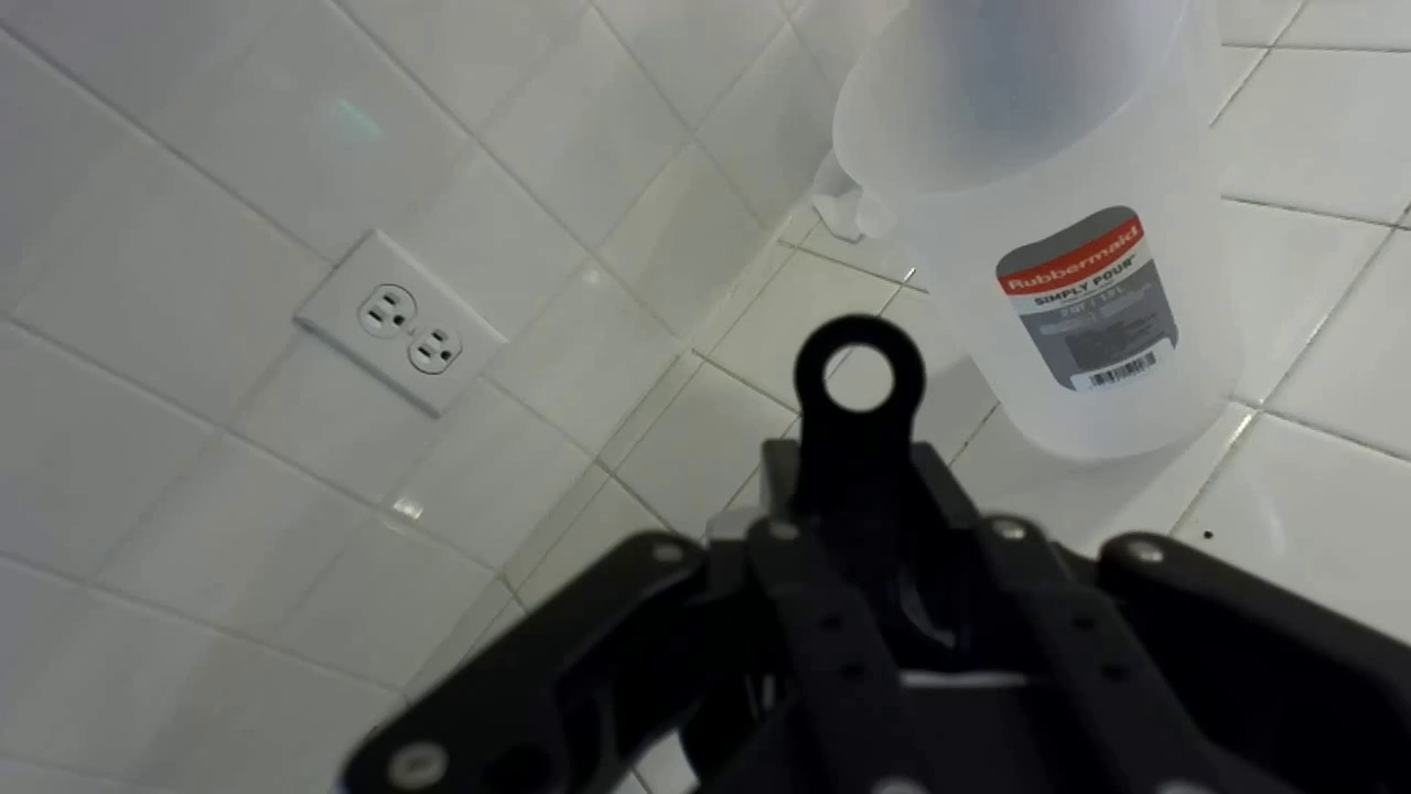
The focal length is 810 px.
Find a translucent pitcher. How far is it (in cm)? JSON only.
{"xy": [1091, 409], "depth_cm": 36.2}
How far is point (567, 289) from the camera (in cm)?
56.2
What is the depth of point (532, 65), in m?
0.491
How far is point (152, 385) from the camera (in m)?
0.435
